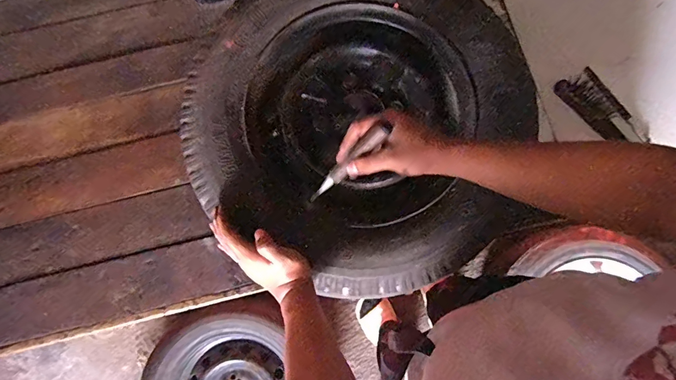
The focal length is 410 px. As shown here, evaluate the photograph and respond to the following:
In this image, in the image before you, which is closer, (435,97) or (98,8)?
(435,97)

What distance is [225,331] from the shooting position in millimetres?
1159

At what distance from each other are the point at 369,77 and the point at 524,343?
42.9cm

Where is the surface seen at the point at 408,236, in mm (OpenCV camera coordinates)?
(97, 64, 572)

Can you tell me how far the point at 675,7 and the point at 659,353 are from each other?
2.916 ft

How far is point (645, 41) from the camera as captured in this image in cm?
83.2

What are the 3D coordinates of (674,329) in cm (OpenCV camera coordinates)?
(18.0, 7.5, 22.2)

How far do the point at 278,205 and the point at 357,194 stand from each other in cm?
11.0

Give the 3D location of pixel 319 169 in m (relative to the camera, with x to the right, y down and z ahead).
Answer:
(-0.026, -0.029, 0.591)

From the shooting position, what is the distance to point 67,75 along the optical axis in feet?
2.487

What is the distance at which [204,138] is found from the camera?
58.3 centimetres

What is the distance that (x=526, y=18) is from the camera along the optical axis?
32.97 inches

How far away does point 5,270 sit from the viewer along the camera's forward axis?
2.288ft

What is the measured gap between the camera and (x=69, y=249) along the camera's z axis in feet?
2.316

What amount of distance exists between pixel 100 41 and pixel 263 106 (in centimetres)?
41.5

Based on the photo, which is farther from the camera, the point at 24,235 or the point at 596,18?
the point at 596,18

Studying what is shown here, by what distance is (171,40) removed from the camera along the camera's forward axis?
0.785 m

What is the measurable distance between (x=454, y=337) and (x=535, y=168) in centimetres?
19.4

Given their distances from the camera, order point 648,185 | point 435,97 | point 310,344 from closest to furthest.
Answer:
point 648,185
point 310,344
point 435,97

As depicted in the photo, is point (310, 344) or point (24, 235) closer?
point (310, 344)

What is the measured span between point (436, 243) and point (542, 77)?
49.5 cm

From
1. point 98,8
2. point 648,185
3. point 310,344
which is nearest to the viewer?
point 648,185

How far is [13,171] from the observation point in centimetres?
73.0
